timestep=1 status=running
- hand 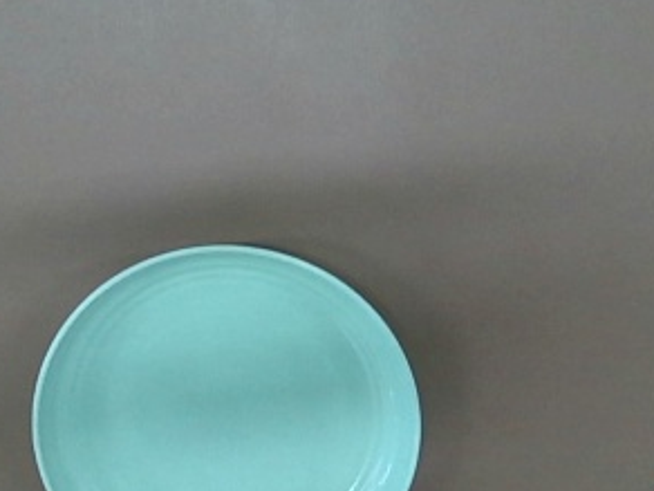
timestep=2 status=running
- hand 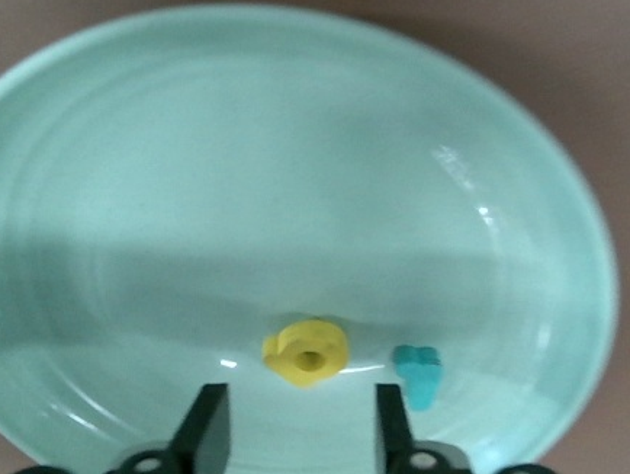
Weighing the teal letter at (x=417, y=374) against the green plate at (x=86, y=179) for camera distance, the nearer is the green plate.
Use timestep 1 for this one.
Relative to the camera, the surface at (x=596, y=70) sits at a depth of 439mm.
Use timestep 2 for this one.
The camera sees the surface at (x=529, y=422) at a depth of 186mm.
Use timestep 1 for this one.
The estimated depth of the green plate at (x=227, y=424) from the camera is 456mm.
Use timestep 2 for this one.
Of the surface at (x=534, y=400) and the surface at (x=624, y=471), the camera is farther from the surface at (x=624, y=471).
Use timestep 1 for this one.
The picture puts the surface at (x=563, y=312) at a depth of 462mm.
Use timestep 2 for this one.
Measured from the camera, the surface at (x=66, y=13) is 142mm away.
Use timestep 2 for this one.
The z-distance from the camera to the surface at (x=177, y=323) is 192mm.
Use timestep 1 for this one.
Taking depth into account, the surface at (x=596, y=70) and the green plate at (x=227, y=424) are 258mm apart.
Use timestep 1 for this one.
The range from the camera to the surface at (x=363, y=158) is 439mm.
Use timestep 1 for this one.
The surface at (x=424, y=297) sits 455mm from the camera.
